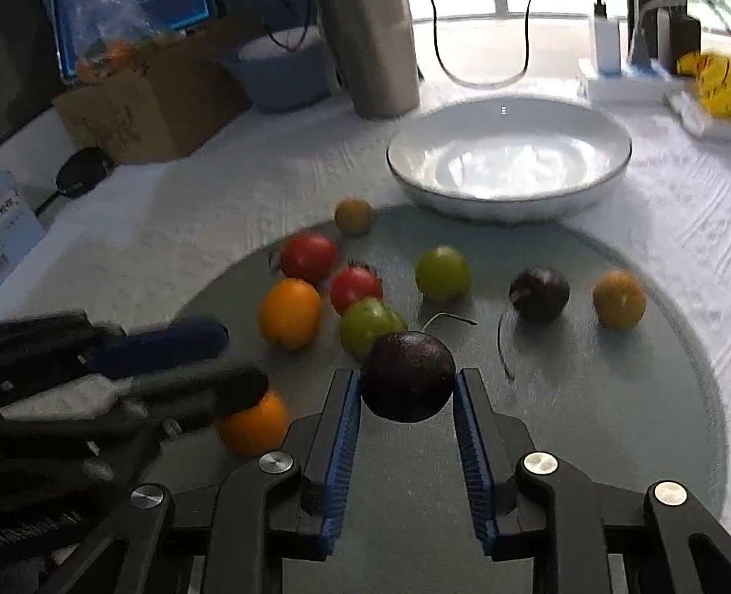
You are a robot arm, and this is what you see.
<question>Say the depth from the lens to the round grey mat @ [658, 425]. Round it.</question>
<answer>14 cm</answer>
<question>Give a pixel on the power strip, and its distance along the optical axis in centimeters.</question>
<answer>[623, 80], 33 cm</answer>
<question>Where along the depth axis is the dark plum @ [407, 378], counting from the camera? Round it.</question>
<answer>11 cm</answer>
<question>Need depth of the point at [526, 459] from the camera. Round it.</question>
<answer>8 cm</answer>
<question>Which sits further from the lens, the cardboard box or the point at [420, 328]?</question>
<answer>The cardboard box</answer>
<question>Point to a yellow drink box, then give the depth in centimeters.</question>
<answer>No yellow drink box in view</answer>
